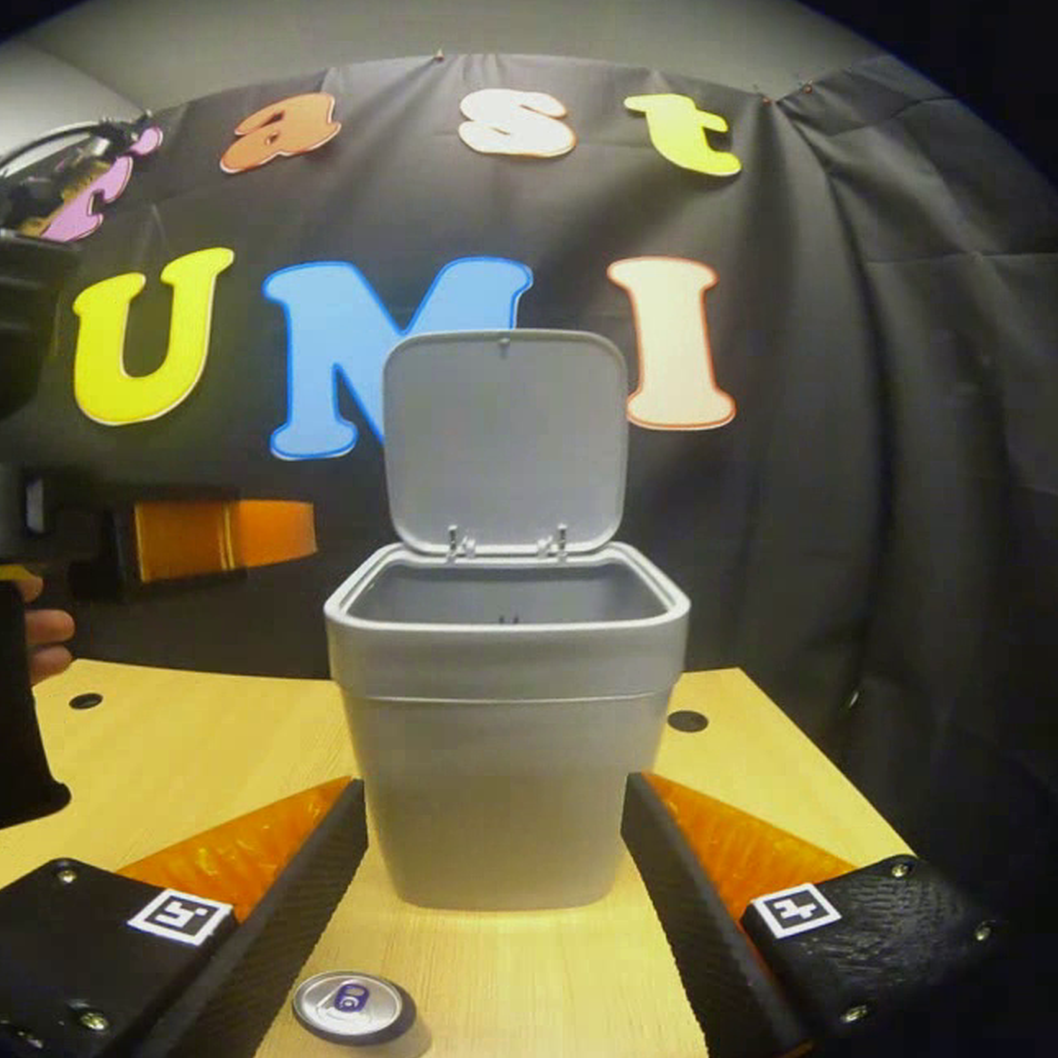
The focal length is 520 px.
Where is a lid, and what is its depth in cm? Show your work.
Pixel: (506, 399)
Opposite edges: (386, 442), (627, 442)
Apparent size = 627 − 386 = 241 px
True size ≈ 18.9 cm
Distance = focal length × true size / apparent size = 520 × 18.9 / 241 = 40.8 cm
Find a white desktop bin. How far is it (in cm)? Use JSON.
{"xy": [440, 607], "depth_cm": 42.1}
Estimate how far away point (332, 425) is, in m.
0.617
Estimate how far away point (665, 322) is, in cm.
60.2
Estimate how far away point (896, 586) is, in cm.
62.6
